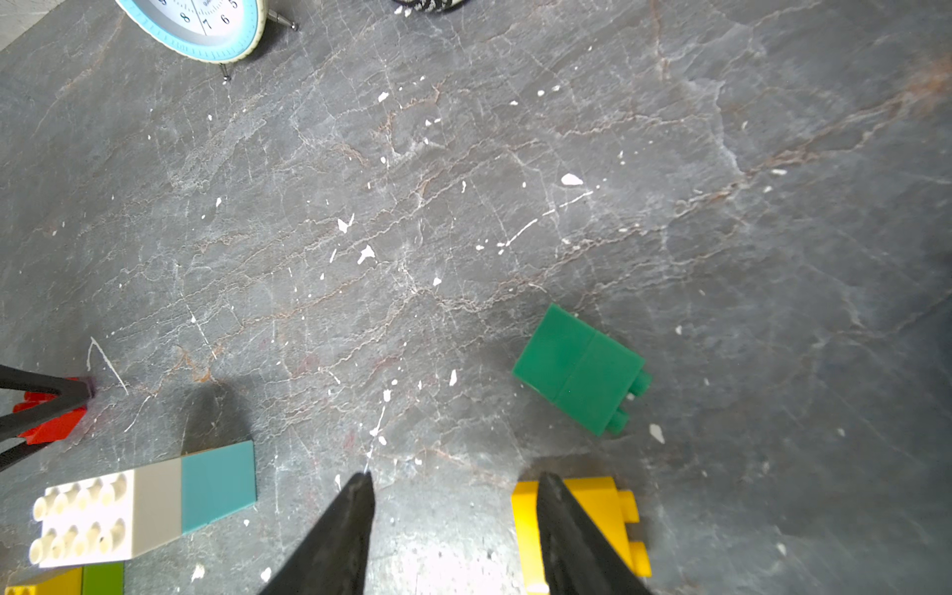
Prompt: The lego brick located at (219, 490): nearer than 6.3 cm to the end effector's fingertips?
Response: No.

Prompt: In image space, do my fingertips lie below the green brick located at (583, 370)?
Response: Yes.

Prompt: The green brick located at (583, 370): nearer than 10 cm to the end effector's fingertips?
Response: Yes.

